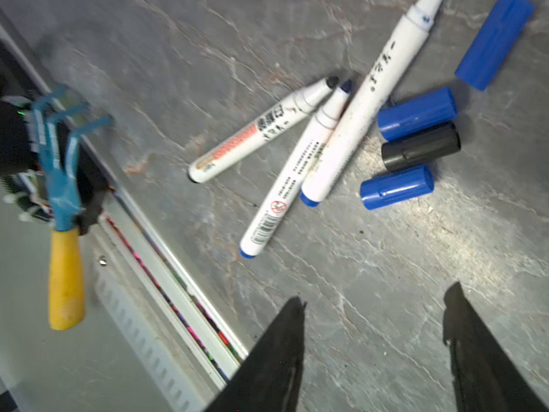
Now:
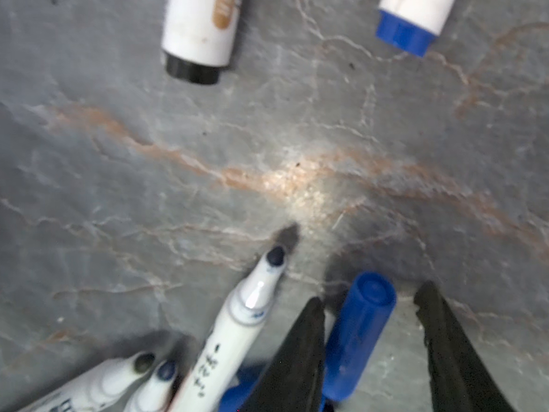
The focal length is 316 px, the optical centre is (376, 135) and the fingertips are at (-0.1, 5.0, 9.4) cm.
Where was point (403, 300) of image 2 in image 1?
[535, 27]
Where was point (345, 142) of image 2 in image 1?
out of view
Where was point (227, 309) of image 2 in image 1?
[405, 15]
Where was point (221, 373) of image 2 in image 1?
[390, 70]
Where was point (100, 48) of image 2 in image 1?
out of view
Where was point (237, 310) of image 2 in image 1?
[413, 15]
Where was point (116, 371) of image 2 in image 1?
[314, 86]
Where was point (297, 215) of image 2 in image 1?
out of view
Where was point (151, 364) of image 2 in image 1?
[336, 83]
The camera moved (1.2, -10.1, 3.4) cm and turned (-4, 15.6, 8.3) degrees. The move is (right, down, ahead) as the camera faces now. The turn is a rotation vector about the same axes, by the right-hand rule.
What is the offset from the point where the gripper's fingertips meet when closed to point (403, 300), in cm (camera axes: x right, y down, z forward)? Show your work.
In image 1: (535, 27)
Lens distortion: small
With the camera's turn undone = (535, 27) rotated by (4, -15.6, -8.3) degrees = (424, -3)
Shift in y = -3 - 300 = -303 px
Pixels from centre = -3 - 135 = -138 px
Depth = (focal length * move down - pixels from centre * move ahead) / shift = (316 * (-10.1) - (-138) * 3.4) / (-303) = (-3191.6 - (-469.2)) / (-303) = -2722.4 / (-303) = 9.0 cm
Right of the camera ≈ 0.8 cm
Down from the camera ≈ 4.4 cm
Offset = (right, down, depth) - fingertips = (0.8, 4.4, 9.0) - (-0.1, 5.0, 9.4) = (0.9, -0.6, -0.4) cm
Is that point where the fingertips would close? yes
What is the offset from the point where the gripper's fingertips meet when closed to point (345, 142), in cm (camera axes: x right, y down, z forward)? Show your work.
In image 1: out of view, so can't triangulate
Depth by eye ≈ 8.5 cm
Right of the camera = (x - centre x) * depth / focal length = (345 - 376) * 8.5 / 316 = -0.8 cm
Down from the camera = (y - centre y) * depth / focal length = (142 - 135) * 8.5 / 316 = 0.2 cm
Offset = (right, down, depth) - fingertips = (-0.8, 0.2, 8.5) - (-0.1, 5.0, 9.4) = (-0.7, -4.8, -0.9) cm
Is that point where the fingertips would close? no
